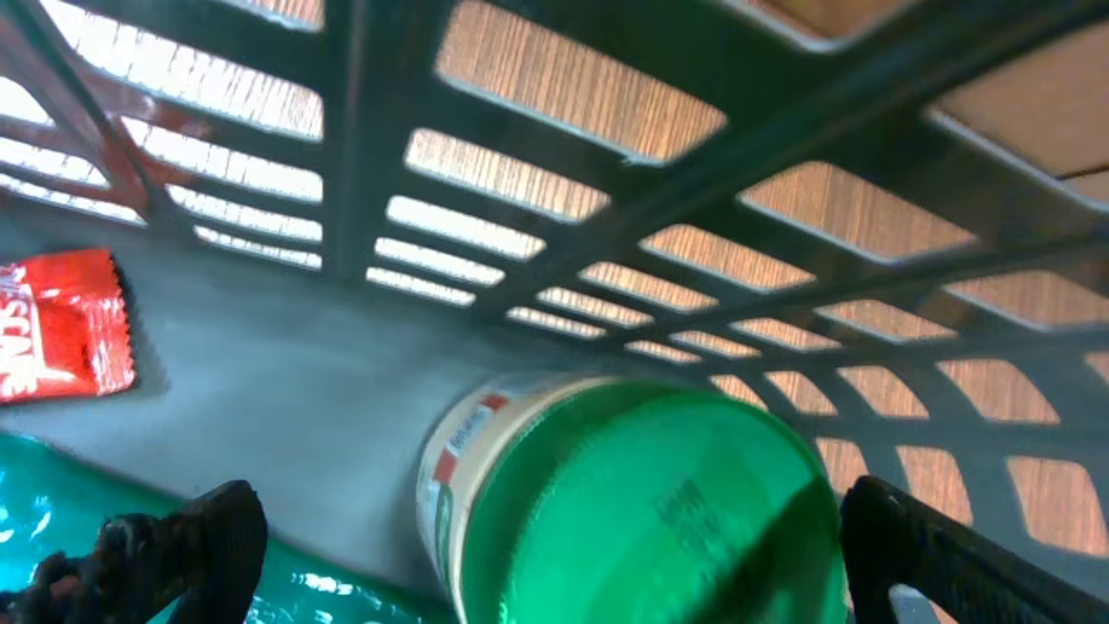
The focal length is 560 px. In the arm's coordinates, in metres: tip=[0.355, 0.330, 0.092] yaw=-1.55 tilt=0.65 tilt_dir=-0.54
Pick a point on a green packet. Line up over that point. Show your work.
Green packet: pixel (59, 496)
Where the gripper would land: (550, 512)
Offset right in the picture ~ -0.090 m
Offset up in the picture ~ -0.006 m (as if seen from straight overhead; perspective puts the point's pixel above the landing spot)
Picture right, in the arm's axes = (cos(yaw), sin(yaw)) = (cos(-1.55), sin(-1.55)) = (0.021, -1.000)
Picture up, in the arm's axes = (-sin(yaw), cos(yaw)) = (1.000, 0.021)
Move = offset right * picture right + offset up * picture up = -0.090 * (0.021, -1.000) + (-0.006) * (1.000, 0.021) = (-0.008, 0.090) m
Goal = tip + move = (0.355, 0.330) + (-0.008, 0.090) = (0.347, 0.420) m
Length of the move = sqrt((-0.008)**2 + 0.090**2) = 0.090 m
Lined up before moving (within 0.02 m)? 0.090 >= 0.02, so no
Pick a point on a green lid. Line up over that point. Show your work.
Green lid: pixel (655, 519)
Where the gripper would land: (550, 512)
Offset right in the picture ~ 0.012 m
Offset up in the picture ~ 0.001 m
Picture right, in the arm's axes = (cos(yaw), sin(yaw)) = (cos(-1.55), sin(-1.55)) = (0.021, -1.000)
Picture up, in the arm's axes = (-sin(yaw), cos(yaw)) = (1.000, 0.021)
Move = offset right * picture right + offset up * picture up = 0.012 * (0.021, -1.000) + 0.001 * (1.000, 0.021) = (0.001, -0.012) m
Goal = tip + move = (0.355, 0.330) + (0.001, -0.012) = (0.356, 0.318) m
Length of the move = sqrt(0.001**2 + (-0.012)**2) = 0.012 m
Lined up before moving (within 0.02 m)? 0.012 < 0.02, so yes
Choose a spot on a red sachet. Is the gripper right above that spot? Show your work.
Red sachet: pixel (63, 314)
Where the gripper would land: (550, 512)
Offset right in the picture ~ -0.094 m
Offset up in the picture ~ 0.034 m
Picture right, in the arm's axes = (cos(yaw), sin(yaw)) = (cos(-1.55), sin(-1.55)) = (0.021, -1.000)
Picture up, in the arm's axes = (-sin(yaw), cos(yaw)) = (1.000, 0.021)
Move = offset right * picture right + offset up * picture up = -0.094 * (0.021, -1.000) + 0.034 * (1.000, 0.021) = (0.032, 0.095) m
Goal = tip + move = (0.355, 0.330) + (0.032, 0.095) = (0.387, 0.425) m
Length of the move = sqrt(0.032**2 + 0.095**2) = 0.100 m
Lined up (within 0.02 m)? 0.100 >= 0.02, so no
